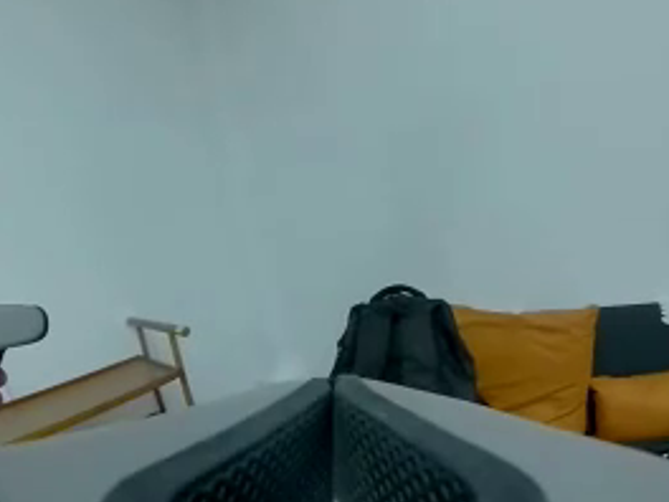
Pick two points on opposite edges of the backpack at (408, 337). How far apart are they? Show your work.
Physical size ≈ 27.8 cm
Edges: (344, 327), (464, 347)
Size in the image = √((464 − 344)² + (347 − 327)²) = 122 px
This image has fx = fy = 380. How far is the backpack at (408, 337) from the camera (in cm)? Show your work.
Depth = focal length × physical size / size in the image = 380 × 27.8 / 122 = 86.6 cm
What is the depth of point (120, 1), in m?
1.19
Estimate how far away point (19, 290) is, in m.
0.88
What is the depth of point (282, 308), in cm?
139.6
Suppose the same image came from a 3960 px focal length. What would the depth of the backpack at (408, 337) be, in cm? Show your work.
Depth = focal length × physical size / size in the image = 3960 × 27.8 / 122 = 902.4 cm
